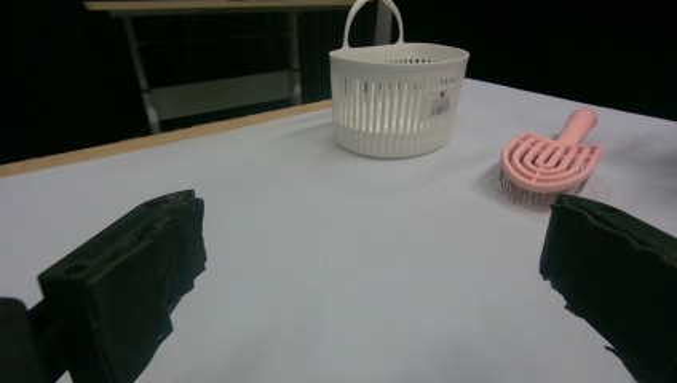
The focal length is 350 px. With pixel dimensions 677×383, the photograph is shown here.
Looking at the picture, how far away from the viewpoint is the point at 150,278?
0.224 feet

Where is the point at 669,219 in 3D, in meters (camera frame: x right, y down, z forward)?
(0.274, 0.023, 0.285)

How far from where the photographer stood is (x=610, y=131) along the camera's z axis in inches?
18.18

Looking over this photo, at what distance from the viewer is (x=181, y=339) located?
18.4 cm

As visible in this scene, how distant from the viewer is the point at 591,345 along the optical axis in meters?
0.183

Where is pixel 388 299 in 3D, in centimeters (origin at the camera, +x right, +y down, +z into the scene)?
(3.0, 6.5, 20.9)

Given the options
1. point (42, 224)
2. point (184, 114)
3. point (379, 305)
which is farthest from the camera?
point (184, 114)

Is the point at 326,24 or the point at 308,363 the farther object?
the point at 326,24

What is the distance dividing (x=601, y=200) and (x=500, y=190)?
86mm

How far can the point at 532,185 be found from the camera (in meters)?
0.284

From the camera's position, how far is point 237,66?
1981 mm

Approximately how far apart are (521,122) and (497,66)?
869 mm

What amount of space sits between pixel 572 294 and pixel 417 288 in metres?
0.140

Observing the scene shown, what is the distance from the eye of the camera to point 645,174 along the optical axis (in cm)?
35.4

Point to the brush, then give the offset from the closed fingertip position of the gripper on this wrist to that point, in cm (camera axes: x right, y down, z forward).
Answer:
(551,160), offset (18.0, -3.6, 19.4)

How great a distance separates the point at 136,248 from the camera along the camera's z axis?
65 millimetres

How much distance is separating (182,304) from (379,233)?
14.2 centimetres

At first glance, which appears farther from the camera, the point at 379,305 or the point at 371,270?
the point at 371,270
